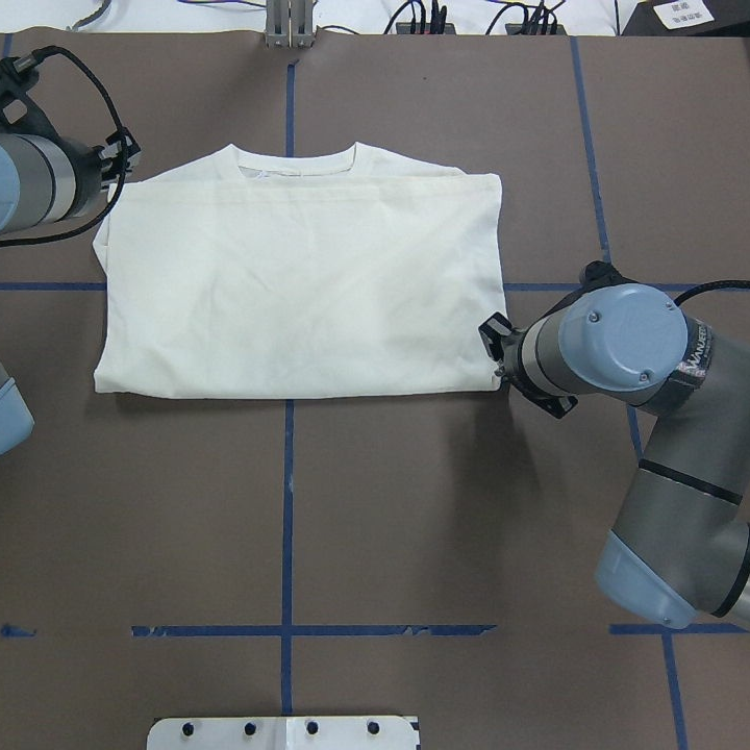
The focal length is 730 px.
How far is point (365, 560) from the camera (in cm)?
78.5
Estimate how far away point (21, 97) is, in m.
0.617
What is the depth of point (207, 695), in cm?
73.4
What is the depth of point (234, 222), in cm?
92.7
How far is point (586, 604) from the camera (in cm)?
77.0
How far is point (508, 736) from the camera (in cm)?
72.8
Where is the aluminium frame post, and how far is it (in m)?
(289, 23), 0.993 m
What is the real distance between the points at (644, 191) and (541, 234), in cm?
15.6
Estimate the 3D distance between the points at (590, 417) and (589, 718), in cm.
32.1
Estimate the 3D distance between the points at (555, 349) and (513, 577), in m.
0.319
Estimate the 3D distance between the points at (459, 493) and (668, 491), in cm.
29.5
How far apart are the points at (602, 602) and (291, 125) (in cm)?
70.2
